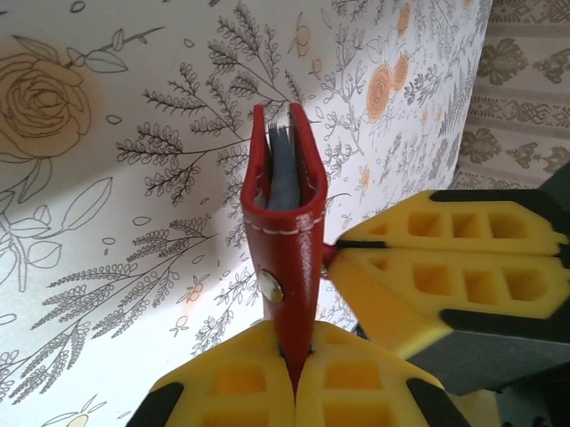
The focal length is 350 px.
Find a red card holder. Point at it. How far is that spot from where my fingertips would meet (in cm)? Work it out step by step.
Where the fingertips would meet: at (294, 340), depth: about 9.4 cm
Red card holder: at (283, 239), depth: about 5.6 cm
Forward = object depth - fingertip depth = 5.6 - 9.4 = -3.8 cm
Right of the fingertips: about -0.3 cm
Down from the fingertips: about -3.0 cm
Total distance = sqrt(forward^2 + right^2 + down^2) = sqrt((-3.8)^2 + (-0.3)^2 + (-3.0)^2) = 4.9 cm
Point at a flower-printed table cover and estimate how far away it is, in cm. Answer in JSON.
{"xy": [129, 97], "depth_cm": 10.8}
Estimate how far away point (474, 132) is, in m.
0.596
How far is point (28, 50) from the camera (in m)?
0.084
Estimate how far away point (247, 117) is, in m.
0.153
